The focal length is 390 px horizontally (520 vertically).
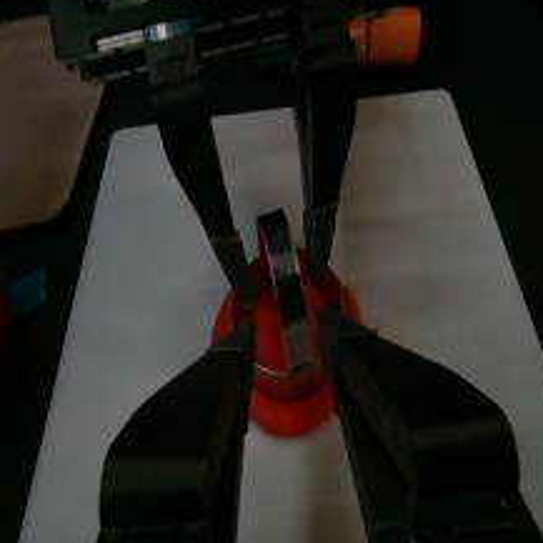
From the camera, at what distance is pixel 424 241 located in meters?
0.232

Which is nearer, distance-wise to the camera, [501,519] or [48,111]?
[501,519]

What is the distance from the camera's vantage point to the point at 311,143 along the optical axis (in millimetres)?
155

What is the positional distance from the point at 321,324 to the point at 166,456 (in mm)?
76

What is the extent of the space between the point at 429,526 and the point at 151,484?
0.050 metres

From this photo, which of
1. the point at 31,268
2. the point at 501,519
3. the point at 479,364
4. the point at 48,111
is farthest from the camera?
the point at 48,111

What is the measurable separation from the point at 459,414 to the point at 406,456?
0.012 metres

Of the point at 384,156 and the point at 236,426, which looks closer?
the point at 236,426

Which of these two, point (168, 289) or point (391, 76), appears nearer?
point (168, 289)

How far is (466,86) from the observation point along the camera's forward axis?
11.25 inches

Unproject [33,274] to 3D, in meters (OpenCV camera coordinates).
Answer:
(-0.154, 0.001, 0.254)

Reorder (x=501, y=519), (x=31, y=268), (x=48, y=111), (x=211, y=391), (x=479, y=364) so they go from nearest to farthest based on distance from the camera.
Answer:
1. (x=501, y=519)
2. (x=211, y=391)
3. (x=479, y=364)
4. (x=31, y=268)
5. (x=48, y=111)

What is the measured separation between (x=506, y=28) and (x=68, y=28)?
0.326 metres

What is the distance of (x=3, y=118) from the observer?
0.331 m

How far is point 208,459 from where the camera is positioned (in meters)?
0.073

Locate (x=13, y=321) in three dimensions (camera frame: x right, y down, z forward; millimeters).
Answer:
(-158, 23, 241)

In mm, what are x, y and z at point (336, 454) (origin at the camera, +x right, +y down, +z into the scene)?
(31, 65, 186)

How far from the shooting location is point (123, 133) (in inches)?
11.99

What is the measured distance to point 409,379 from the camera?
8.9 cm

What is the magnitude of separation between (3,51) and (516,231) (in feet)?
1.491

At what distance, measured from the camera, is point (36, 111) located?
330mm

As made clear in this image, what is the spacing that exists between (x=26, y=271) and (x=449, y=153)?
28.6 centimetres

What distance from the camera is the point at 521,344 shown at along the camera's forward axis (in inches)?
7.80
